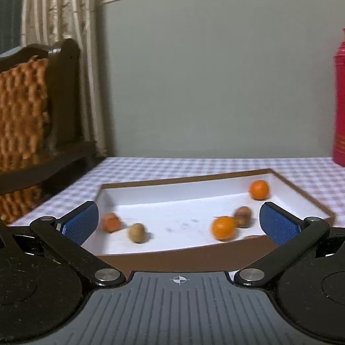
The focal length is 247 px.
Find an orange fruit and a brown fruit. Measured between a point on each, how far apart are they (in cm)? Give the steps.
Orange fruit: at (259, 190), depth ≈ 42.2 cm
Brown fruit: at (242, 216), depth ≈ 34.1 cm
Difference in the image plane ≈ 5.5 cm
Depth difference = 42.2 - 34.1 = 8.1 cm
Straight-line distance = √(difference in the image plane² + depth difference²) = √(5.5² + 8.1²) = 9.8 cm
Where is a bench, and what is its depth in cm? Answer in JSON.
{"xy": [10, 119], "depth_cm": 65.9}
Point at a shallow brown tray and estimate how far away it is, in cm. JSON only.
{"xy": [186, 256], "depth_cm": 24.3}
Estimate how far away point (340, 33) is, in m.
0.573
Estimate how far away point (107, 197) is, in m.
0.431
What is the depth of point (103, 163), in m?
0.730
